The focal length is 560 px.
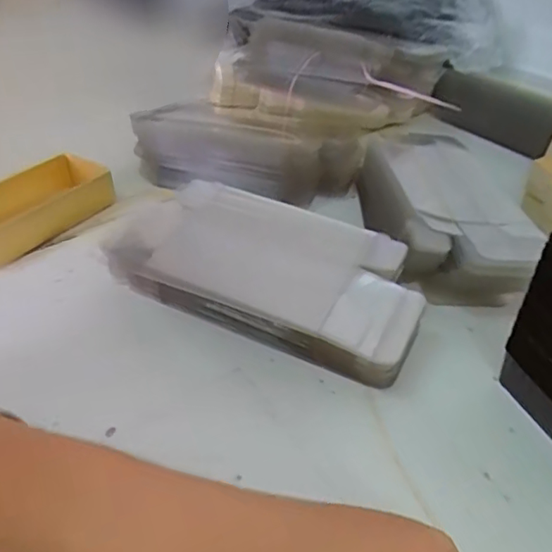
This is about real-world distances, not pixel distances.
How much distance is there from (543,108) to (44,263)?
1.438 feet

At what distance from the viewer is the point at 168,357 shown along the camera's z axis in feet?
1.086

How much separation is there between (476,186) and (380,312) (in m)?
0.234

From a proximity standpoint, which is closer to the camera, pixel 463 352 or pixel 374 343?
pixel 374 343

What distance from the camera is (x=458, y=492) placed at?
10.63 inches

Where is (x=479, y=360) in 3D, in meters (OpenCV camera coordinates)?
(0.122, 0.051, 0.334)

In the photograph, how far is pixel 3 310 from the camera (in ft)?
1.202

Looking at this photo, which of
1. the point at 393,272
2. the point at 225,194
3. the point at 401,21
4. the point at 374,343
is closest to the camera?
the point at 374,343

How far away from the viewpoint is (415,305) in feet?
1.041

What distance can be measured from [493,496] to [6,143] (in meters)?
1.174

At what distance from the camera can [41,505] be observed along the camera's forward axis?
0.481ft

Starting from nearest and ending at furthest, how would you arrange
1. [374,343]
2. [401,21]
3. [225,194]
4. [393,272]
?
[374,343] < [393,272] < [225,194] < [401,21]

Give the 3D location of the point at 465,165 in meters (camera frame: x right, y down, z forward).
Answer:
(0.163, -0.096, 0.480)

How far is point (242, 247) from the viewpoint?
1.150 feet

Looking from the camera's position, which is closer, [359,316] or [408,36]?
[359,316]

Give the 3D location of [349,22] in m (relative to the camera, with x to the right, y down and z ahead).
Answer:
(0.076, -0.261, 0.572)

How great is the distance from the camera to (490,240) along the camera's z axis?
378mm

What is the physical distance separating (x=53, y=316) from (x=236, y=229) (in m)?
0.132

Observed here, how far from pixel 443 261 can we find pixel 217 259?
0.481ft

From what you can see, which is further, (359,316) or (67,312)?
(67,312)

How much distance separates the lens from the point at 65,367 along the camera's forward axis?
335 millimetres

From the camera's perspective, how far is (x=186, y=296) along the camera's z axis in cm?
32.6

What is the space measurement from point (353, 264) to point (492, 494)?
0.143 meters
